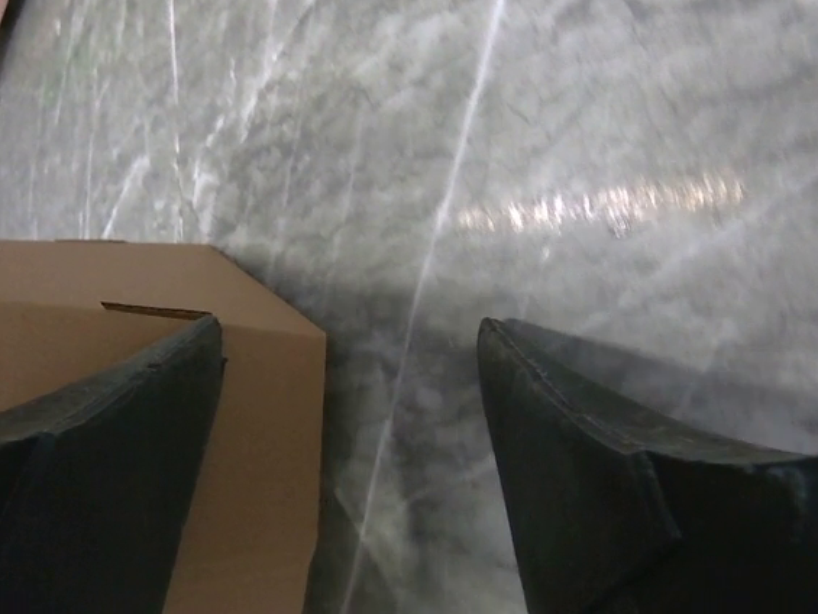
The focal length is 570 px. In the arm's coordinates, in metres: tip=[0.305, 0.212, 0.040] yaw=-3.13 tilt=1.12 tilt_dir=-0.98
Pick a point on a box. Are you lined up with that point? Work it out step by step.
Box: pixel (16, 320)
Where the gripper would land, going straight down: (422, 324)
Error right in the picture ≈ -0.041 m
Error up in the picture ≈ 0.005 m
Picture right, in the arm's axes = (cos(yaw), sin(yaw)) = (cos(-3.13), sin(-3.13)) = (-1.000, -0.012)
Picture up, in the arm's axes = (-sin(yaw), cos(yaw)) = (0.012, -1.000)
Move = error right · picture right + error up · picture up = -0.041 · (-1.000, -0.012) + 0.005 · (0.012, -1.000) = (0.041, -0.005) m
Goal = tip + move = (0.305, 0.212) + (0.041, -0.005) = (0.346, 0.207) m
Distance to move = √(0.041² + (-0.005)²) = 0.041 m
Lined up (within 0.02 m)? 0.041 ≥ 0.02, so no
